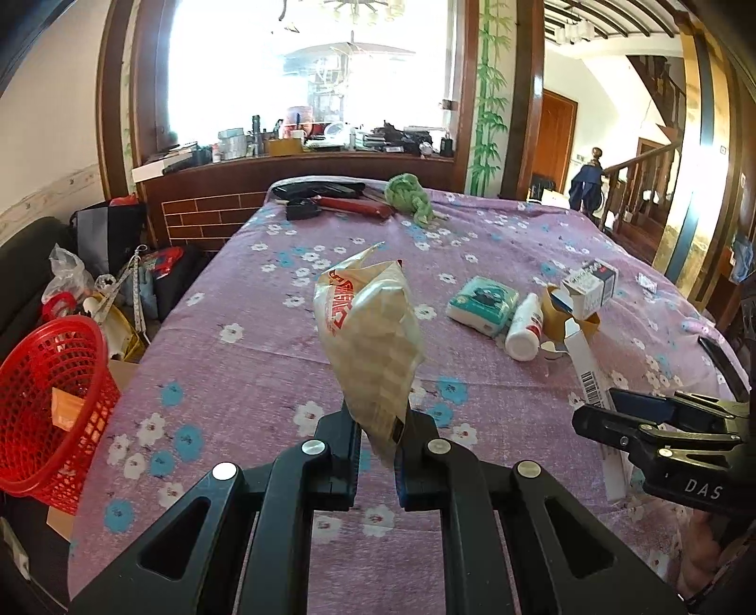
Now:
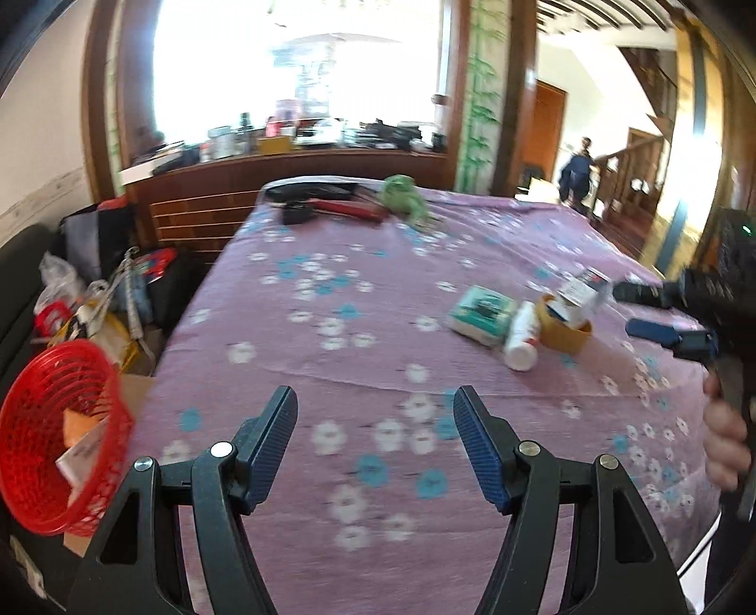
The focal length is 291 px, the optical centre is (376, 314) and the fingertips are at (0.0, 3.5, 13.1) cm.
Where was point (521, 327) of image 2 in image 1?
[522, 315]
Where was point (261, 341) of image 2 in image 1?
[251, 323]
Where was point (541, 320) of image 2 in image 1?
[545, 310]
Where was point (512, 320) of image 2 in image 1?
[515, 310]
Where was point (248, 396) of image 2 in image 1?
[232, 374]
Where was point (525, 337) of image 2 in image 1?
[527, 325]
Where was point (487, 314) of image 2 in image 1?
[488, 302]
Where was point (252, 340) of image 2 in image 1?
[242, 322]
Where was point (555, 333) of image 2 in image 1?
[560, 325]
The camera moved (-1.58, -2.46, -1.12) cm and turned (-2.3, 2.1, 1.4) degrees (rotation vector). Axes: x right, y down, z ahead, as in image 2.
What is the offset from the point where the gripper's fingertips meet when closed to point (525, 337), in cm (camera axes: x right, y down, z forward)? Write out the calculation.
Match in image 1: (527, 325)
Lens distortion: too large to triangulate
Estimated depth ≈ 24.3 cm
Right of the camera ≈ 13.8 cm
Down from the camera ≈ 2.1 cm
Offset = (right, down, depth) − fingertips = (13.8, 2.1, 24.3) − (0.0, 3.5, 13.1) = (13.8, -1.4, 11.2) cm
If I closed now, would that point be between the fingertips? no
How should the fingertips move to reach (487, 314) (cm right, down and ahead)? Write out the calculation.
Match in image 1: (488, 302)
Lens distortion: small
Without the rotation = (488, 302) rotated by (2.3, -2.1, -1.4) degrees = (476, 288)
Parallax in y = 288 − 314 = -26 px
Pixels from centre = 288 − 314 = -26 px
Depth = (focal length × move down − pixels from centre × move ahead) / parallax = (291 × (-2.46) − (-26) × (-1.12)) / (-26) = (-715.86 − 29.12) / (-26) = -744.98 / (-26) = 28.7 cm
Right of the camera ≈ 11.6 cm
Down from the camera ≈ 0.0 cm
Offset = (right, down, depth) − fingertips = (11.6, 0.0, 28.7) − (0.0, 3.5, 13.1) = (11.6, -3.5, 15.6) cm
If I closed now, would that point be between the fingertips? no
